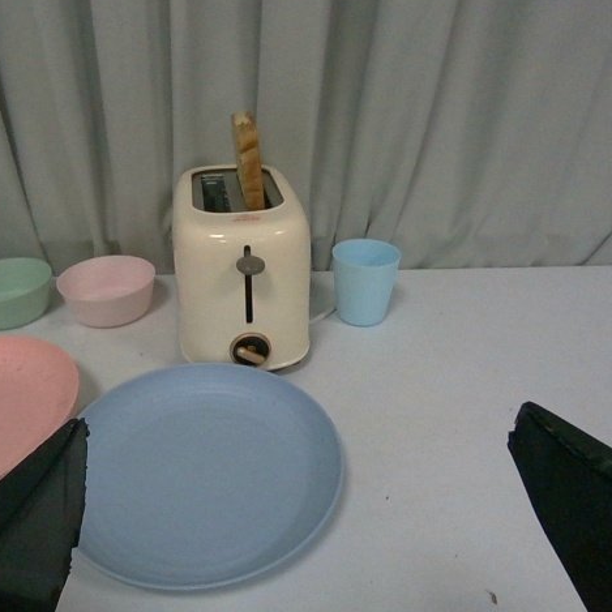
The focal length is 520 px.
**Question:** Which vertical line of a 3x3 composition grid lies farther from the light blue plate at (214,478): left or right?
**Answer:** Right.

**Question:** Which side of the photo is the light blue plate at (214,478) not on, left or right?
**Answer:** Right.

